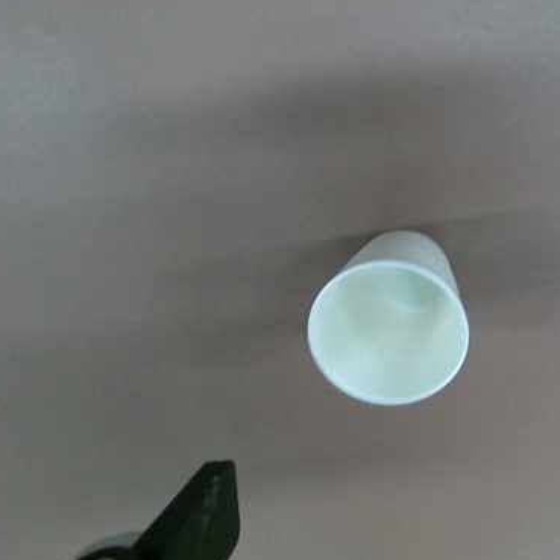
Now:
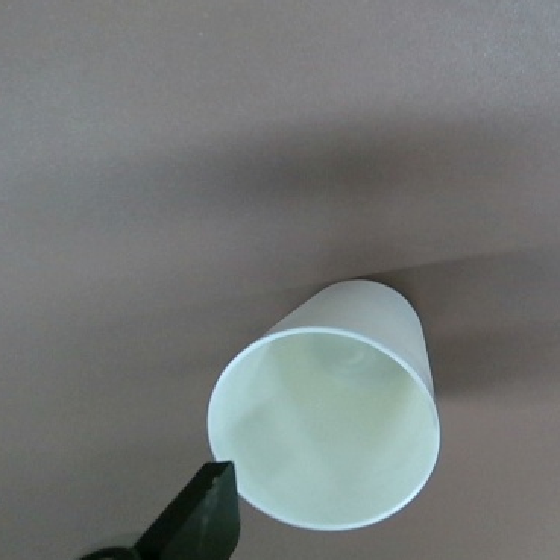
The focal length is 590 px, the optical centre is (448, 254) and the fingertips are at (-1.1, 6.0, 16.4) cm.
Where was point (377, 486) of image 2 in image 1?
[419, 375]
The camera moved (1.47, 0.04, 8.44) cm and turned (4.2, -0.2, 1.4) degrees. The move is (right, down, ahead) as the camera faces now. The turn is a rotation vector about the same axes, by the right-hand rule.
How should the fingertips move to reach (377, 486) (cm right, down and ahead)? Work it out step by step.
Same point in image 1: (419, 375)
Lens distortion: small
With the camera's turn undone = (419, 375) rotated by (-4.2, 0.2, -1.4) degrees = (424, 421)
Shift in y = 421 - 486 = -65 px
Pixels from centre = 421 - 254 = 167 px
Depth = (focal length × move down - pixels from centre × move ahead) / shift = (590 × 0.04 - 167 × 8.44) / (-65) = (23.6 - 1409.48) / (-65) = -1385.88 / (-65) = 21.3 cm
Right of the camera = (x - centre x) × depth / focal length = (377 - 448) × 21.3 / 590 = -2.6 cm
Down from the camera = (y - centre y) × depth / focal length = (486 - 254) × 21.3 / 590 = 8.4 cm
Offset = (right, down, depth) - fingertips = (-2.6, 8.4, 21.3) - (-1.1, 6.0, 16.4) = (-1.5, 2.4, 4.9) cm
If I closed now, would that point be between the fingertips? no
